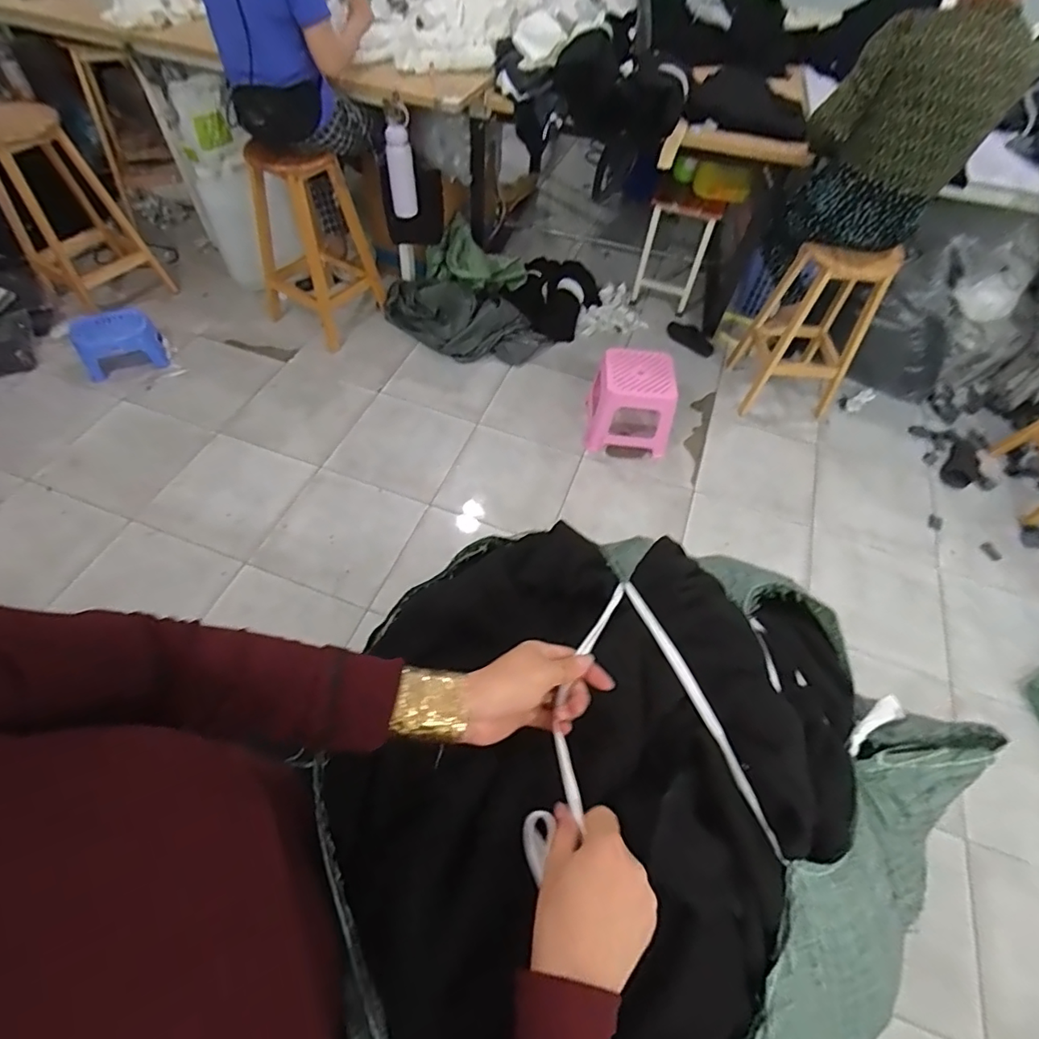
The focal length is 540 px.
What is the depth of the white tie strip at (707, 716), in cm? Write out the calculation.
Endpoints: (764, 645), (538, 885)
Physical size ~ 27.1 cm
Size in pixels = sqrt((764 - 538)**2 + (885 - 645)**2) = 330 px
Distance = focal length * physical size / size in pixels = 540 * 27.1 / 330 = 44.3 cm
